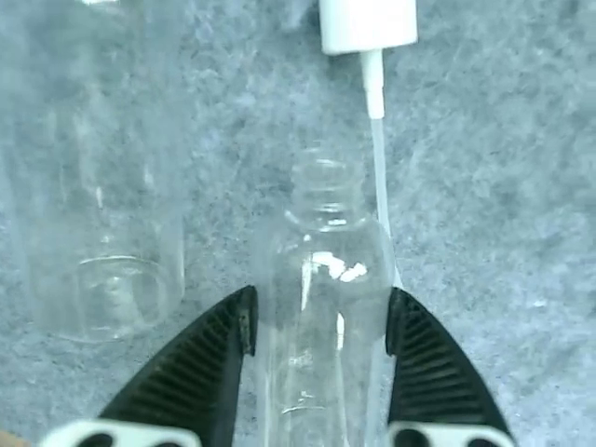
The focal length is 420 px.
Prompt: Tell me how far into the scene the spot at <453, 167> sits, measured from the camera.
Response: 127 millimetres, roughly.

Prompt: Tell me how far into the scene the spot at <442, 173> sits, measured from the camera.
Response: 128 millimetres, roughly.

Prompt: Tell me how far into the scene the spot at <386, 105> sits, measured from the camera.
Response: 119 millimetres, roughly.

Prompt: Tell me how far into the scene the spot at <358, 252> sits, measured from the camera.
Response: 130 millimetres, roughly.

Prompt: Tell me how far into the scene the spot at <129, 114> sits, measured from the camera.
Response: 121 millimetres, roughly.

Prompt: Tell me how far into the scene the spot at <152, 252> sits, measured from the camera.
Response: 142 millimetres, roughly.

